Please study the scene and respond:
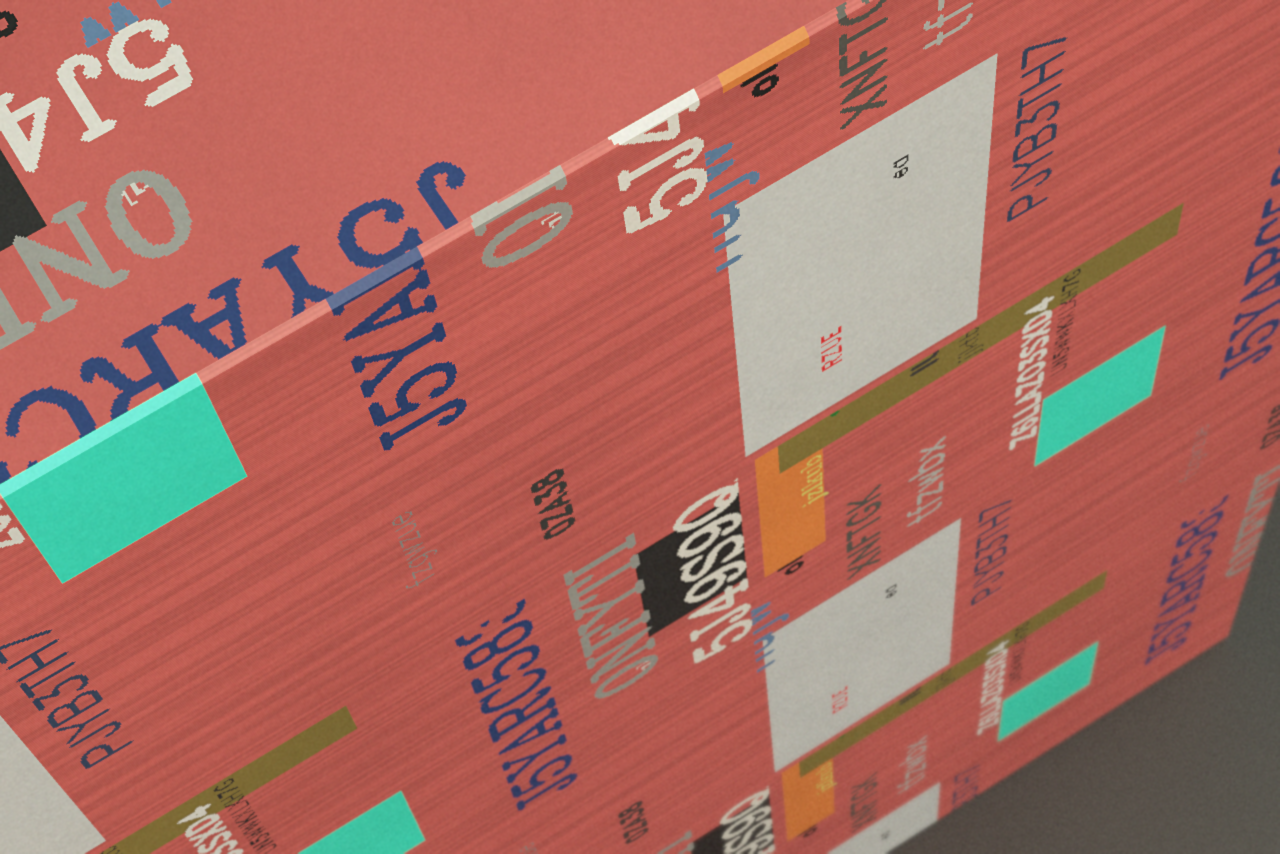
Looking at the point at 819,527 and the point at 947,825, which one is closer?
the point at 819,527

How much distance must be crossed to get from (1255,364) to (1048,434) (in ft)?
0.138

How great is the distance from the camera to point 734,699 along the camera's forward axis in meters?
0.380

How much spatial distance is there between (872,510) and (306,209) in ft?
0.418

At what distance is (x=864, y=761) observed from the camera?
440mm

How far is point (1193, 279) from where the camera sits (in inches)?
13.76

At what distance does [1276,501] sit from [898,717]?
121mm

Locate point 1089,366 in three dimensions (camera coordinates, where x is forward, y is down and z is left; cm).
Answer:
(35.4, -0.8, -5.7)

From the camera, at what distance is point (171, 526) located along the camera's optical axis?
0.253m

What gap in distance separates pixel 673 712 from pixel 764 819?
0.229 ft

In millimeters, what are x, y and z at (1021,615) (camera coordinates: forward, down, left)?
(424, 29, -58)

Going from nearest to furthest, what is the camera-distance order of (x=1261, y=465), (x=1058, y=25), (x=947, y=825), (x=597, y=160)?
(x=597, y=160) → (x=1058, y=25) → (x=1261, y=465) → (x=947, y=825)

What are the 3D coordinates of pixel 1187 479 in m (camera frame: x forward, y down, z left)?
(0.416, 0.008, -0.082)

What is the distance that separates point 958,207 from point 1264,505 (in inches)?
6.89

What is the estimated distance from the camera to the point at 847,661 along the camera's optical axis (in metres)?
0.395

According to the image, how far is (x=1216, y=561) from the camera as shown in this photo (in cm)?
46.1

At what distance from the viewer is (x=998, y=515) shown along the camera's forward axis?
0.381 m

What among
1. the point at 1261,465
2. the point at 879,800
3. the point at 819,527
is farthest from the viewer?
the point at 879,800

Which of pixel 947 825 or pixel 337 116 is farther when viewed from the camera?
pixel 947 825

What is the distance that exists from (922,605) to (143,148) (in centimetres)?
17.7

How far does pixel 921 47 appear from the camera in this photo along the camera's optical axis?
0.854 ft

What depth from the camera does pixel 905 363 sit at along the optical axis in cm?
31.9

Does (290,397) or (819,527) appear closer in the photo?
(290,397)
